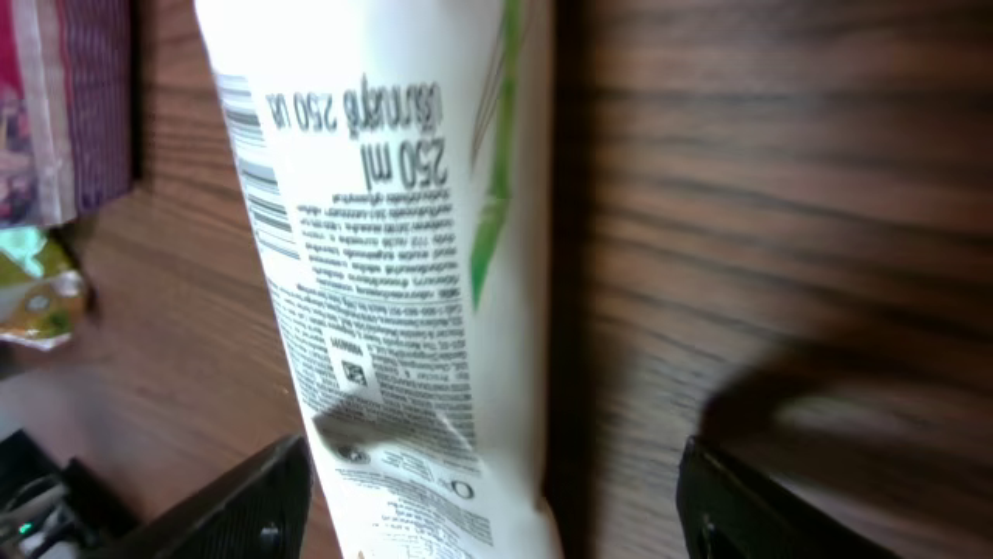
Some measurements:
What is the Euclidean distance from the gripper fingertips to the green packet? Roughly is fine. Don't use digits.
thirty centimetres
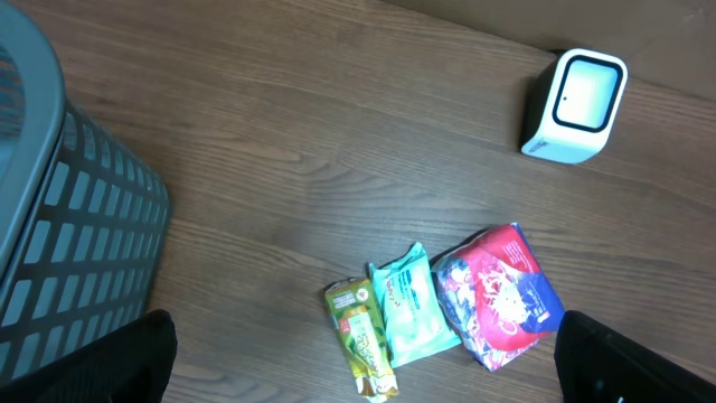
What is the Euclidean distance from the gripper fingertips to the green packet at 421,335? Roughly is fine. Don't use digits.
thirty-seven centimetres
